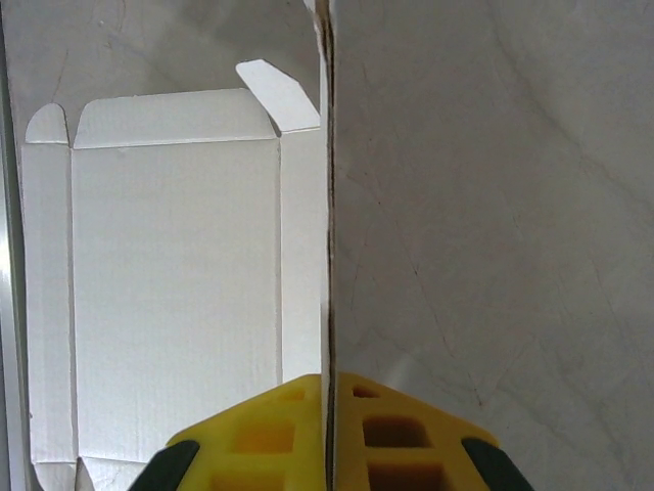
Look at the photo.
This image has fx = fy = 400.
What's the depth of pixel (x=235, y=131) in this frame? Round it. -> I'd estimate 0.22m.
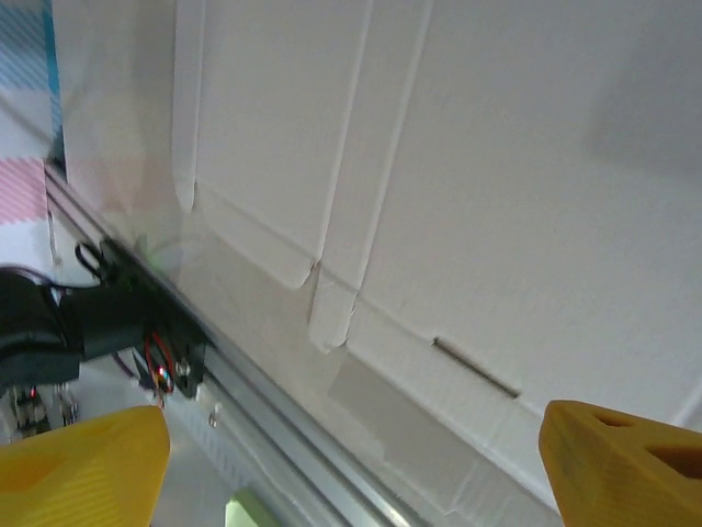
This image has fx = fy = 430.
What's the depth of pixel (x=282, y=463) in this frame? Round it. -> I'd estimate 0.30m.
